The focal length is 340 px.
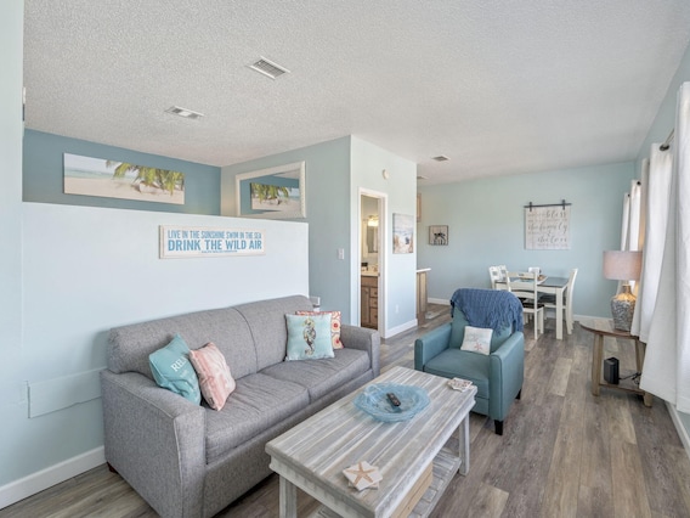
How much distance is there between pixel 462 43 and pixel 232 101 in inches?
82.6

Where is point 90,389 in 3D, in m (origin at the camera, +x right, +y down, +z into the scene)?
(-1.53, 0.79, 2.02)

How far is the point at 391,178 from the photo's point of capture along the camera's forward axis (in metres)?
5.02

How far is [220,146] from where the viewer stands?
4704 mm

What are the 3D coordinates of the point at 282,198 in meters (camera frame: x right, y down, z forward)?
(-1.12, -1.08, 6.03)

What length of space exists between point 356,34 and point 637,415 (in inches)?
138

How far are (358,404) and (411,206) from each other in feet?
13.9

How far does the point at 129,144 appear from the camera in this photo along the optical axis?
15.0 feet

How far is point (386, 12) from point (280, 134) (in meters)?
2.41

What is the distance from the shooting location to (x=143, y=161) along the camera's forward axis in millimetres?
5028

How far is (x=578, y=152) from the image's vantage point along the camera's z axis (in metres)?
4.92

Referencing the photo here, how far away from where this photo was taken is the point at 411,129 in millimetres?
3951

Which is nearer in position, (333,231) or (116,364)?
(116,364)

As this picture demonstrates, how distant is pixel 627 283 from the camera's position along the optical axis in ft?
13.0

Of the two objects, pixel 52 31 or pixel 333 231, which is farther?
pixel 333 231

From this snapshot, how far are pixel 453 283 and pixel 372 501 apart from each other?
6.60 m

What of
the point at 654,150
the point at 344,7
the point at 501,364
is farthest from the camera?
the point at 654,150

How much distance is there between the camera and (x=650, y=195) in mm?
2737

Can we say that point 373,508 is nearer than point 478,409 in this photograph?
Yes

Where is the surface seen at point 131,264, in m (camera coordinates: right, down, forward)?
(-1.42, 0.04, 2.24)

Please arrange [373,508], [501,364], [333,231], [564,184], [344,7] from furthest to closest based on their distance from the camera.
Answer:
[564,184], [333,231], [501,364], [344,7], [373,508]

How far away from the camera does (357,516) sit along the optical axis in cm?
118

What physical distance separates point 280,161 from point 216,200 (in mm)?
1753
